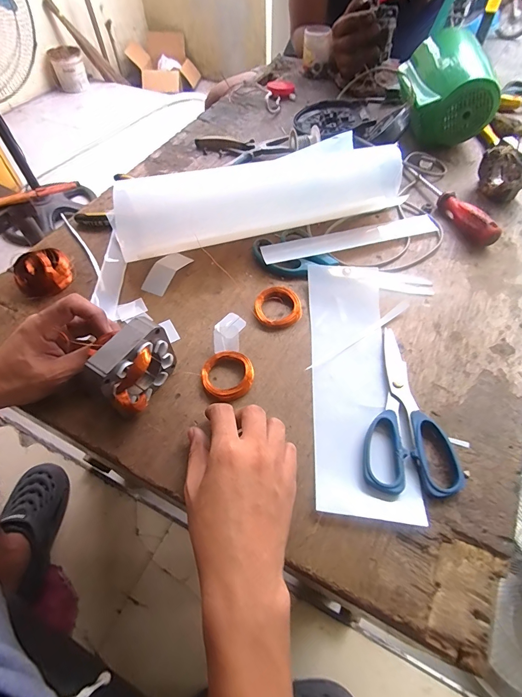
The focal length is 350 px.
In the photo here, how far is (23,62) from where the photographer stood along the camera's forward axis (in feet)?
3.72

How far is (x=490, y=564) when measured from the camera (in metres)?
0.29

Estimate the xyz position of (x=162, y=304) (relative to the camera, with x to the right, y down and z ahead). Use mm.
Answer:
(-124, -56, 442)

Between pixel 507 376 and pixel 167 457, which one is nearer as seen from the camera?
pixel 167 457

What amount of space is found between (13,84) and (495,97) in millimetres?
1415

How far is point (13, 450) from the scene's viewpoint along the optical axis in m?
0.84

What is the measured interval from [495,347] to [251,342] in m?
0.28

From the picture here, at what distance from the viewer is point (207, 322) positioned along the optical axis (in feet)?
1.39

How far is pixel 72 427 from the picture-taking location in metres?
0.35

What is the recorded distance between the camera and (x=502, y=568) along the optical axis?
284mm

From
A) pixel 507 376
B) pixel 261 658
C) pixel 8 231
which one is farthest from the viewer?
pixel 8 231

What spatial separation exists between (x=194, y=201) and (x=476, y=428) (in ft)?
1.37

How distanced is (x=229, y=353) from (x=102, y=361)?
13.3cm

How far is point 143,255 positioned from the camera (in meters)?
0.46

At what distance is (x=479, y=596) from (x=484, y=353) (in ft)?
0.77

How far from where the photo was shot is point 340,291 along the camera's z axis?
0.44m

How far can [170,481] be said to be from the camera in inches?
12.67

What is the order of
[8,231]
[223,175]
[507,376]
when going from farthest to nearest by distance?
[8,231], [223,175], [507,376]

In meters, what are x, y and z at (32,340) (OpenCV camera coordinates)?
(-0.209, -0.007, 0.320)

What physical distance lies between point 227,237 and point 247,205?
0.05 meters

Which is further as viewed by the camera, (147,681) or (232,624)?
(147,681)

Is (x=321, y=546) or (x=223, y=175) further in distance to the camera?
(x=223, y=175)

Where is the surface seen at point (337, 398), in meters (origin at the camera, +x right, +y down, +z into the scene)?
(0.080, 0.053, 0.364)
